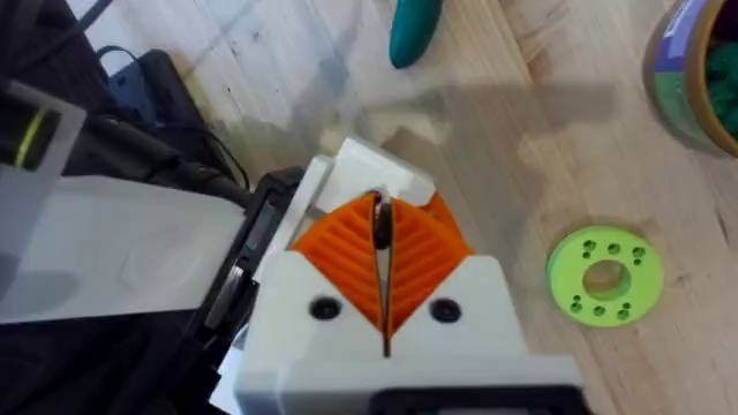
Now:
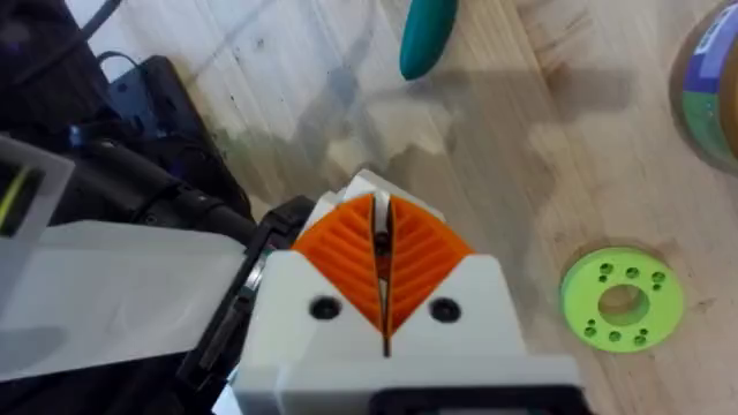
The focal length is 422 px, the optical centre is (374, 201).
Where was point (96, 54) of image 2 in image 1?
[95, 49]
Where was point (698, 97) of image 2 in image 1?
[667, 76]
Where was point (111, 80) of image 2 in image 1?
[110, 74]
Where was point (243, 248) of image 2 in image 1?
[242, 210]
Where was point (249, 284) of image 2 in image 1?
[250, 243]
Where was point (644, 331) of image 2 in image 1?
[627, 305]
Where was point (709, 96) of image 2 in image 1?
[677, 73]
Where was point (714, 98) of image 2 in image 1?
[681, 75]
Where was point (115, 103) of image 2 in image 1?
[116, 96]
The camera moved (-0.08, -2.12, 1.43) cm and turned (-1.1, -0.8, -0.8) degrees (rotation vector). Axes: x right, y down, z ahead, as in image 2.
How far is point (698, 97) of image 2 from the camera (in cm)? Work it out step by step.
Match in image 1: (667, 76)
Lens distortion: small
With the camera's turn undone = (667, 76) rotated by (1.1, 0.8, 0.8) degrees = (679, 70)
Parallax in y = 70 − 97 = -27 px
Pixels from centre = 70 − 201 = -131 px
Depth = (focal length × move down − pixels from centre × move ahead) ÷ parallax = (422 × (-2.12) − (-131) × 1.43) ÷ (-27) = (-894.64 − (-187.33)) ÷ (-27) = -707.31 ÷ (-27) = 26.2 cm
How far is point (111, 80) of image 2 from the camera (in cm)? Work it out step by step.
Match in image 1: (110, 74)
Lens distortion: small
With the camera's turn undone = (110, 74) rotated by (1.1, 0.8, 0.8) degrees = (118, 63)
Parallax in y = 63 − 80 = -17 px
Pixels from centre = 63 − 201 = -138 px
Depth = (focal length × move down − pixels from centre × move ahead) ÷ parallax = (422 × (-2.12) − (-138) × 1.43) ÷ (-17) = (-894.64 − (-197.34)) ÷ (-17) = -697.3 ÷ (-17) = 41.0 cm
